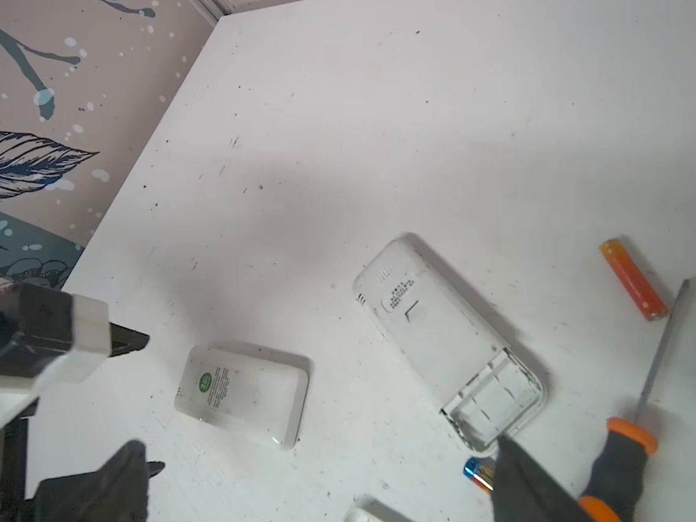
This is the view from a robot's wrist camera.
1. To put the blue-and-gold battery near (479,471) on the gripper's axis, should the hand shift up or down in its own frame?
In the gripper's frame, pointing straight at the blue-and-gold battery near (479,471) requires the gripper to move down.
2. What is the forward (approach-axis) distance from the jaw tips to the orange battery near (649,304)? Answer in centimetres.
It's 10.2cm.
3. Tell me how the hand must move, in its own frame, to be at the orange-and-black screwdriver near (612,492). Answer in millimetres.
It's 127mm to the right, 88mm down and 46mm forward.
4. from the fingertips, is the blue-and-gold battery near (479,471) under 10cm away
no
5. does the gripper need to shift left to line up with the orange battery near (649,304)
no
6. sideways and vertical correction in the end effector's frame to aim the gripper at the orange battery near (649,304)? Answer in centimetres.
In the tool frame, pointing the fingers straight at the orange battery near (649,304) calls for a shift of 16.5cm to the right and 3.7cm down.
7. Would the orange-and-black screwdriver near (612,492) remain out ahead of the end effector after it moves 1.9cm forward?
yes
